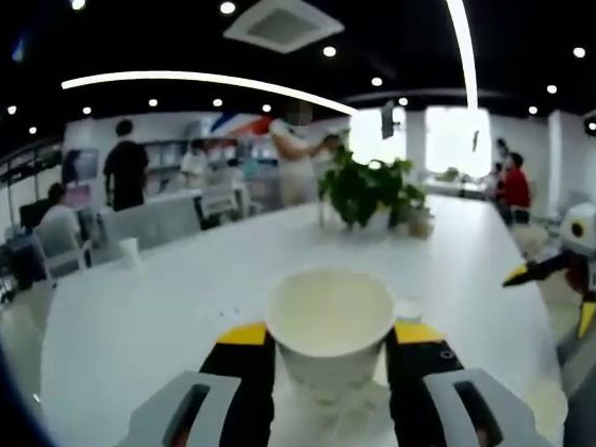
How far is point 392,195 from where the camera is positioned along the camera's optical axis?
748mm

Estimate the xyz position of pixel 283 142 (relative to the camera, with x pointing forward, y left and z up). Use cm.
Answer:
(172.1, 12.2, 64.2)

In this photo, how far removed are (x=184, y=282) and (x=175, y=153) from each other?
5.316m

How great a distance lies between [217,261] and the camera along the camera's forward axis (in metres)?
0.687

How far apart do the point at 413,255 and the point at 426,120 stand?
5.519 metres

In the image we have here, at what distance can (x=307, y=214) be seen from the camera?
4.104 ft

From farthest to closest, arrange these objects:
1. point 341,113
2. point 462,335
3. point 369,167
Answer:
point 341,113
point 369,167
point 462,335

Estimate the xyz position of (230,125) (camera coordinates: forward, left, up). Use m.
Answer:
(5.844, 1.971, 2.773)

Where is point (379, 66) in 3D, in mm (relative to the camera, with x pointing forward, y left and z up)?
(3485, -1507, 3116)

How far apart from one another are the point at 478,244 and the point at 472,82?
3504mm

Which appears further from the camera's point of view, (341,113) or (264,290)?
(341,113)

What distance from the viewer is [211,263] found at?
672 mm

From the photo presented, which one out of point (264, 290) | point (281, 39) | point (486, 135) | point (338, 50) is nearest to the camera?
point (264, 290)

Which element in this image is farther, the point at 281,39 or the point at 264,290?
the point at 281,39

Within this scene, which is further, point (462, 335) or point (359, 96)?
point (359, 96)

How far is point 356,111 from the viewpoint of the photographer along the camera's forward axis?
580.6cm

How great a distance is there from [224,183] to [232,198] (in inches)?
9.90

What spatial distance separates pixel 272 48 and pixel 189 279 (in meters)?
2.920

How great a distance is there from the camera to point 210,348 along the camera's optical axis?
325 millimetres

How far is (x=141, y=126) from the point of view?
3.986 meters

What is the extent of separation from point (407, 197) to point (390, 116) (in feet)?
5.282

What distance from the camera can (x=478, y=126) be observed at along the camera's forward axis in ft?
12.236

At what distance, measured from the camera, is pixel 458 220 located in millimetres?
960
